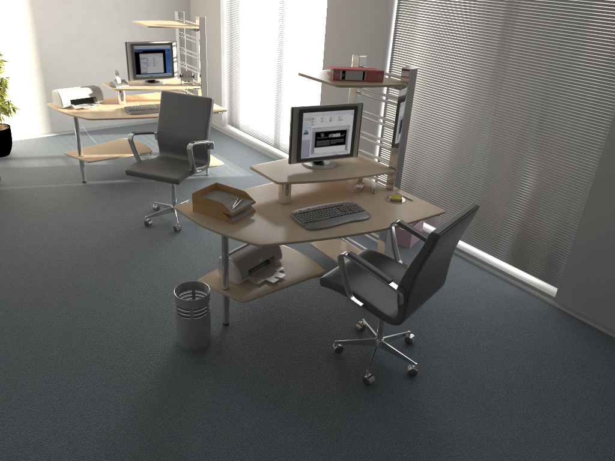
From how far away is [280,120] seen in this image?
619 centimetres

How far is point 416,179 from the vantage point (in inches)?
187

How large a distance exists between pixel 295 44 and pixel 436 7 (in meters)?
1.88

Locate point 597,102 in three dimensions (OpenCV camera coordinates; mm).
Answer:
(1851, -813, 3395)

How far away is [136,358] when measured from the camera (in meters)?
3.12

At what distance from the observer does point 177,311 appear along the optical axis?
311cm

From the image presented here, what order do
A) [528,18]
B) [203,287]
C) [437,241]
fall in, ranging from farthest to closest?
[528,18] → [203,287] → [437,241]

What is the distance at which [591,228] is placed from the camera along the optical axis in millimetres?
3550

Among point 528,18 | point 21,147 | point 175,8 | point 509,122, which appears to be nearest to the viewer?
point 528,18

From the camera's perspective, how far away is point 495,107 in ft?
13.0

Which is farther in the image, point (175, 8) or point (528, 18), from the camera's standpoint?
point (175, 8)

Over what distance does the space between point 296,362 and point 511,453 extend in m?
1.24

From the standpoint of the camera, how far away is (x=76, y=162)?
583 cm

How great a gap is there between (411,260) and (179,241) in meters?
1.92

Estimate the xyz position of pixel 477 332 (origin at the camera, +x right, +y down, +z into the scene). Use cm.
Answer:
(113, 68, 353)

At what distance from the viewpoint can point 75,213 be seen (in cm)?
474

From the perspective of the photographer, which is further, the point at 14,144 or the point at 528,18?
the point at 14,144

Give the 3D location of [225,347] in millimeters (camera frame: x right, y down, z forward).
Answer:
(-500, 716, 3250)

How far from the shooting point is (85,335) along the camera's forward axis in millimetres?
3276

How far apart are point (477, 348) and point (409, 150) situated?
1.99 metres

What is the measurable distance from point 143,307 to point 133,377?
2.24 feet

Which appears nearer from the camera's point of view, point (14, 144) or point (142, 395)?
point (142, 395)

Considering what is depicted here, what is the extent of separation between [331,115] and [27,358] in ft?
7.68
